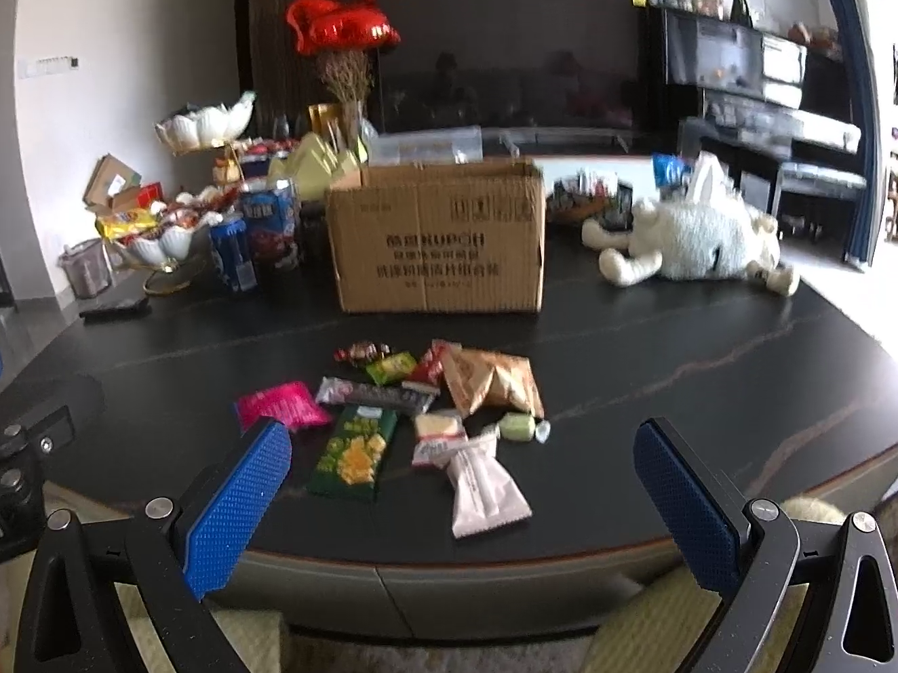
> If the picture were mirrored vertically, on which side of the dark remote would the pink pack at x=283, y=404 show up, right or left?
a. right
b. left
a. right
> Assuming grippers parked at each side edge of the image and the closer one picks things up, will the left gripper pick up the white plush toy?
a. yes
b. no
b. no
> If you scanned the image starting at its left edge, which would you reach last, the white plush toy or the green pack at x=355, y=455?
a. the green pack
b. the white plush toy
b. the white plush toy
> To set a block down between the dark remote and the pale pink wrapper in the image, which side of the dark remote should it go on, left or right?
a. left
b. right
b. right
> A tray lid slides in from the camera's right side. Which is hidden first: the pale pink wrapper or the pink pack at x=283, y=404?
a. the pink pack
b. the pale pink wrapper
b. the pale pink wrapper
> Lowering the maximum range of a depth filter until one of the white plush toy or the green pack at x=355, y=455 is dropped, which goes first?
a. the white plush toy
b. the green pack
a. the white plush toy
